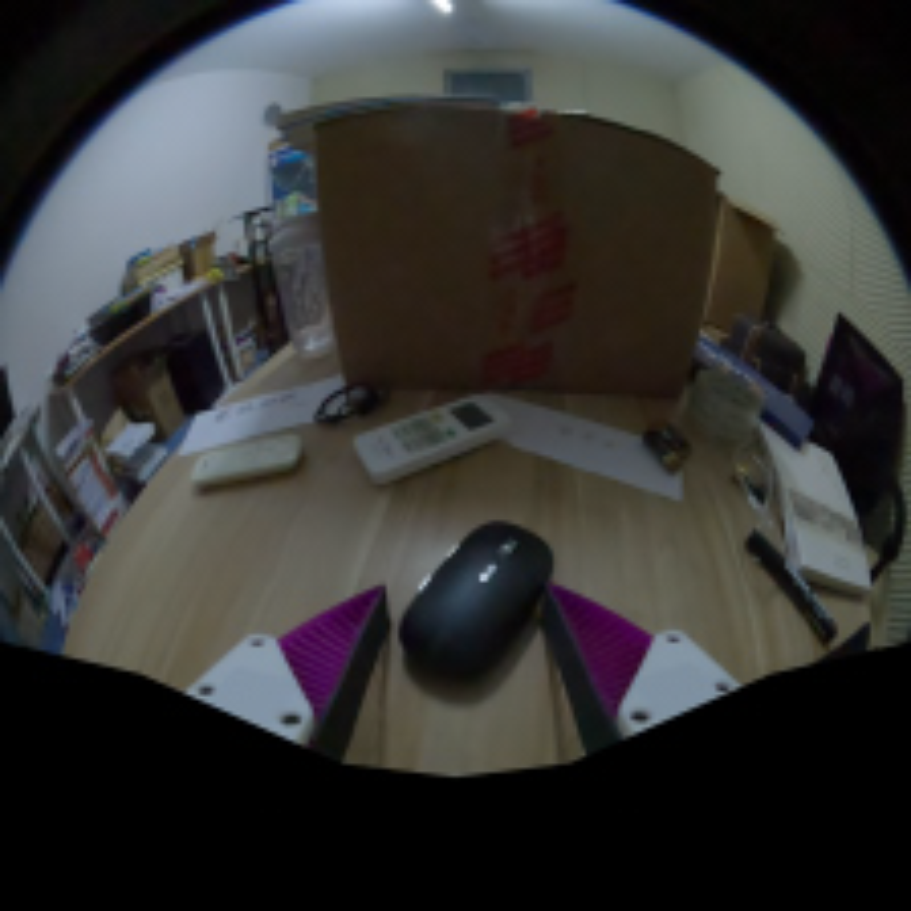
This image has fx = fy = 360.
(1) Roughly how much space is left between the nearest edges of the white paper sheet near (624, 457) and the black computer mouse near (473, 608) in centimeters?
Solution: 10.9 centimetres
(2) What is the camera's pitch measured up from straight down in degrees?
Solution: 50 deg
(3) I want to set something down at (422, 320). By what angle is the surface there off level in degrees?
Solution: 87 deg
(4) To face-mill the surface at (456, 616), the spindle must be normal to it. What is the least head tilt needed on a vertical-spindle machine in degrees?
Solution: 11 deg
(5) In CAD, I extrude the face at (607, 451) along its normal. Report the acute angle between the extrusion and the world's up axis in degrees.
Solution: 0 deg
